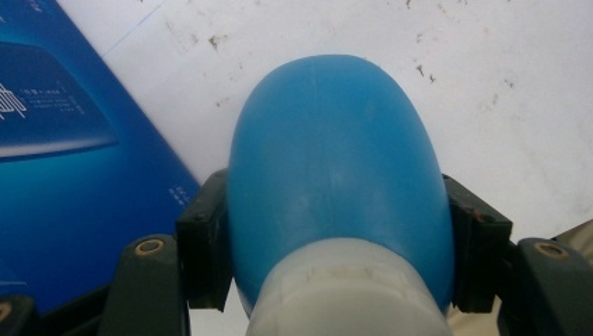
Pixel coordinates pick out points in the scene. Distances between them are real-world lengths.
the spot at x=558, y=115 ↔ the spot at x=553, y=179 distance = 47 mm
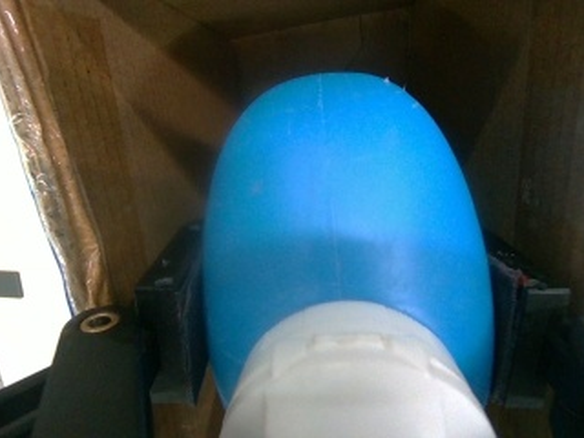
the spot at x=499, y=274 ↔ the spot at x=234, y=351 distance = 53 mm
